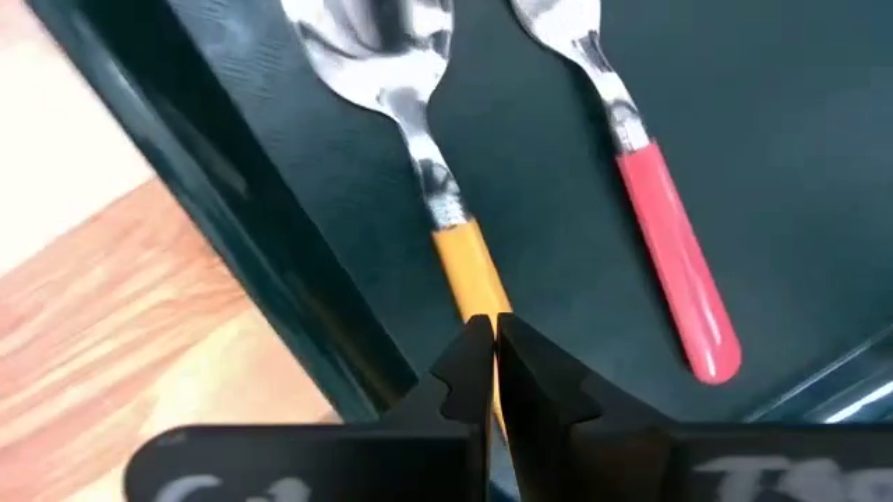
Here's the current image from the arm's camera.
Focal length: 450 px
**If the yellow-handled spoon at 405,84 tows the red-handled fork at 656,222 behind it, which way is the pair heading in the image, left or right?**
Left.

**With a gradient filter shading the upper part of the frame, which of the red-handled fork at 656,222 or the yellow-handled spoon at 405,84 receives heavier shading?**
The yellow-handled spoon.

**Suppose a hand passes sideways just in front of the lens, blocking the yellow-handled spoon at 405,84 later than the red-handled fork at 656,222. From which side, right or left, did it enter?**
Right.

